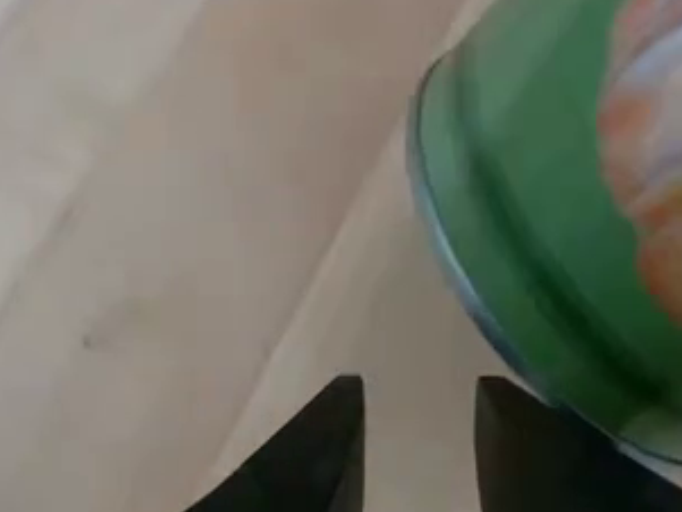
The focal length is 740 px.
Can you tell me whether point <46, 184> or point <653, 504> is closer to the camera? Answer: point <653, 504>
What's the straight distance from point <334, 5> over to point <331, 284> in centimeters? Answer: 6.5
distance from camera to point <406, 220> in centimeters? Answer: 15.6
From the camera, how far is point <96, 200> in centimeters? Answer: 14.3
Range to point <334, 5> in centimeters? Answer: 16.7
How far is point <350, 263> from me, looking through this camera in centimeters? Answer: 15.1
